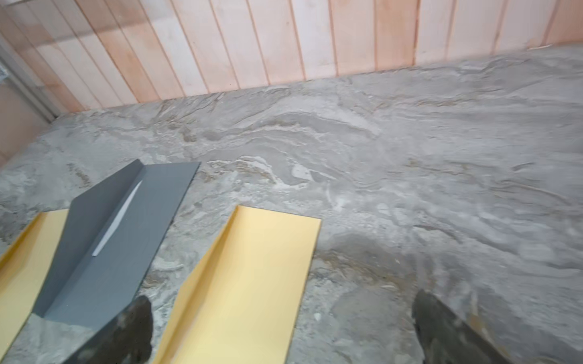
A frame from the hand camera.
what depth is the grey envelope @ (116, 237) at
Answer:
Its depth is about 37.3 centimeters.
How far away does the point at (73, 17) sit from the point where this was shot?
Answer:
Its depth is about 53.3 centimeters.
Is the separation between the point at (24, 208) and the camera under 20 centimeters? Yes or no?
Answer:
No.
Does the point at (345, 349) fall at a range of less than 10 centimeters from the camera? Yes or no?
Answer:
No.
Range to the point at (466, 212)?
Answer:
Somewhere near 27.8 centimeters.
